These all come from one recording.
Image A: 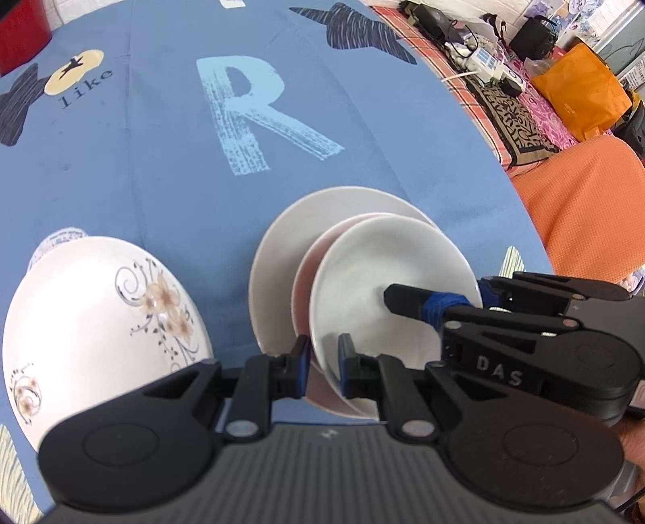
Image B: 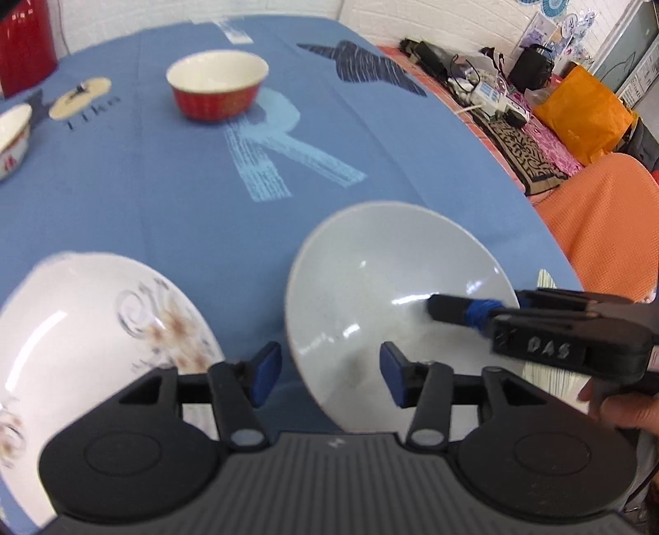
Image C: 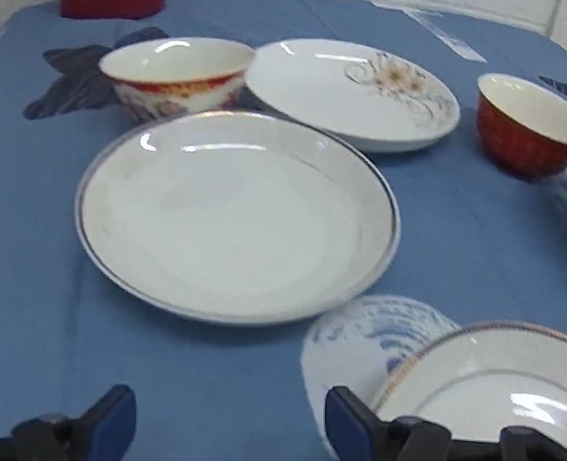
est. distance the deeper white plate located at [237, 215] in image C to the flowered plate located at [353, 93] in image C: 8 in
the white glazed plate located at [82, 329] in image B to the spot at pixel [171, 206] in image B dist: 5 in
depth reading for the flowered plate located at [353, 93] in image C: 18 in
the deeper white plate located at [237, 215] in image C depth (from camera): 12 in
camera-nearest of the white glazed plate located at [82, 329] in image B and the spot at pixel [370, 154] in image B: the white glazed plate located at [82, 329] in image B
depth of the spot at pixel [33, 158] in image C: 13 in
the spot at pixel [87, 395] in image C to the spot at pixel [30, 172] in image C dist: 7 in
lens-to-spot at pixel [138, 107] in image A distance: 10 in
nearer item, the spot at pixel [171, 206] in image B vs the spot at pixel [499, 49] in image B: the spot at pixel [171, 206] in image B
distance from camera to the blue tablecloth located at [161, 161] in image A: 9 in
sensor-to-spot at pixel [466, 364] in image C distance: 9 in
